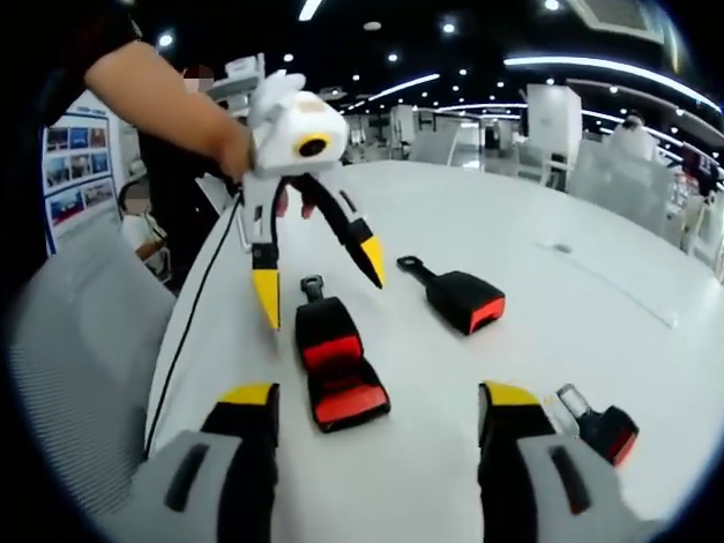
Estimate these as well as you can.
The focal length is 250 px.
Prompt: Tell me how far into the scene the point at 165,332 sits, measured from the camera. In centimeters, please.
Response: 24.4 centimeters

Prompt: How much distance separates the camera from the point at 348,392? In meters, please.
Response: 0.135 meters

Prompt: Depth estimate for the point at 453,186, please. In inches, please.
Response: 27.9 inches

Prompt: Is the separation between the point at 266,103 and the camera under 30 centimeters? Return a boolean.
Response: true

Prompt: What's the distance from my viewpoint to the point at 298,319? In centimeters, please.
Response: 20.2 centimeters

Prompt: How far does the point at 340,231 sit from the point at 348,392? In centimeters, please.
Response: 13.9 centimeters

